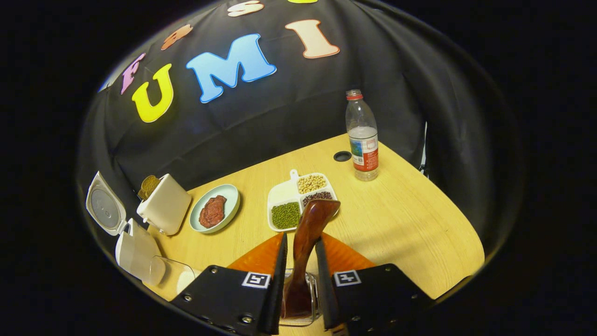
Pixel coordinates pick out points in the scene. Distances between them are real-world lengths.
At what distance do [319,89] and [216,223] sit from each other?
2.124ft

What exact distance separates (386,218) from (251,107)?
24.65 inches

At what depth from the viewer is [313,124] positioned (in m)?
0.62

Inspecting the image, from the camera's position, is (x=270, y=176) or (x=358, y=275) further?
(x=270, y=176)

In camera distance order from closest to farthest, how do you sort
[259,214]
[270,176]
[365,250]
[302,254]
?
1. [302,254]
2. [365,250]
3. [259,214]
4. [270,176]

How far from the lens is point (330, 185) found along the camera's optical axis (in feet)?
1.08

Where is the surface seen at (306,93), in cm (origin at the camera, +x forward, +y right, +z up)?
(53.9, 2.9, 35.4)

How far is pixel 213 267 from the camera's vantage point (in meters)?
0.06

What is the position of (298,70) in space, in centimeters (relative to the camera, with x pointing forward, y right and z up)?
(47.8, -0.4, 45.0)

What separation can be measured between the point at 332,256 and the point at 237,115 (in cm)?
64.9

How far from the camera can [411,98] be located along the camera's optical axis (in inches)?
16.07

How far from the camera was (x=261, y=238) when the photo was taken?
280mm

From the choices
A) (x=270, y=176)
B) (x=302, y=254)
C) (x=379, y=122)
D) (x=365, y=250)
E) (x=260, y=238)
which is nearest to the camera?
(x=302, y=254)

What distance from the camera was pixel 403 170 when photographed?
29.2 cm

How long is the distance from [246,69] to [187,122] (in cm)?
39.1

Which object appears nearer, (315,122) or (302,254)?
(302,254)

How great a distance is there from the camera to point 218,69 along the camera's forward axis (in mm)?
425

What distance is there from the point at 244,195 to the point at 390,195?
396 millimetres

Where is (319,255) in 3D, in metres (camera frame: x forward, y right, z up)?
(0.100, 0.015, -0.076)

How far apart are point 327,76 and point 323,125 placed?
25.2 cm

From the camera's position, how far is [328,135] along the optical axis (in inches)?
26.02

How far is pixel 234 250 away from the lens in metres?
0.27
